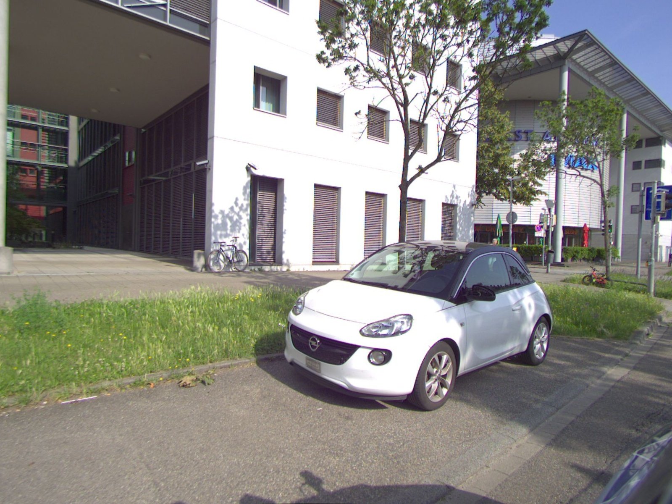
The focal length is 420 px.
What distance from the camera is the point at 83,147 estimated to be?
36.5m

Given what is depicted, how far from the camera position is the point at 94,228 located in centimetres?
3257

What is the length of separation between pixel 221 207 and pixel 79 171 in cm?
3245

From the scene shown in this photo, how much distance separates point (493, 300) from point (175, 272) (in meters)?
9.63

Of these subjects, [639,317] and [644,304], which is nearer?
[639,317]

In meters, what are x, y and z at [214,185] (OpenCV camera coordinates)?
(-3.77, -2.00, 12.71)

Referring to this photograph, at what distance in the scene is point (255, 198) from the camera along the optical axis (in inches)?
568

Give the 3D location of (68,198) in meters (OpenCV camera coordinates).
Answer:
(-25.59, -4.96, 38.36)

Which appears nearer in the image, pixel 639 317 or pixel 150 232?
pixel 639 317

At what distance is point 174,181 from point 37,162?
2720 centimetres

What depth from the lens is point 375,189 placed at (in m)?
17.5

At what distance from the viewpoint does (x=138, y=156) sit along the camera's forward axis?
2332cm

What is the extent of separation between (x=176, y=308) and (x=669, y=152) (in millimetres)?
71018

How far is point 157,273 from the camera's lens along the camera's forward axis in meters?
11.2

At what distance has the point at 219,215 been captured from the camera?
12.9m

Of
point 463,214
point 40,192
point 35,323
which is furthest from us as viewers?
point 40,192

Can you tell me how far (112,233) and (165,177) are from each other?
10808mm

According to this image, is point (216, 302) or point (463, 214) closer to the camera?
point (216, 302)

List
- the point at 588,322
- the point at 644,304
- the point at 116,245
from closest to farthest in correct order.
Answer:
1. the point at 588,322
2. the point at 644,304
3. the point at 116,245

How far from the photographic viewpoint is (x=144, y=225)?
22.5 meters

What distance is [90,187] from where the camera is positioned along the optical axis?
3348 cm

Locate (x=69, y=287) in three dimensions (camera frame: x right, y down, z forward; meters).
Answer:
(-5.41, 0.70, 8.14)

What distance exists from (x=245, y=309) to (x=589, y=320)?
6.02 m
